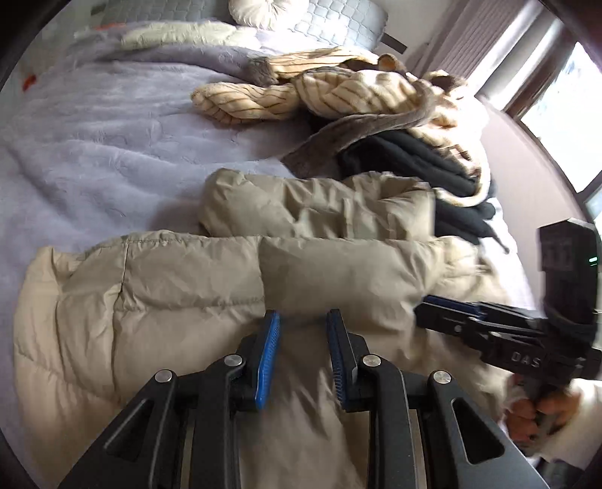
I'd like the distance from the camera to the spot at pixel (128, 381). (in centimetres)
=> 8.6cm
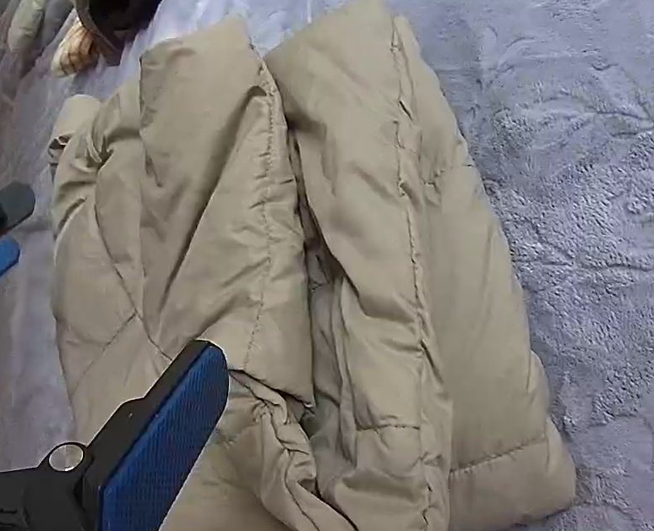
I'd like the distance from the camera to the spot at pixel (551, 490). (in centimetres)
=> 15.8cm
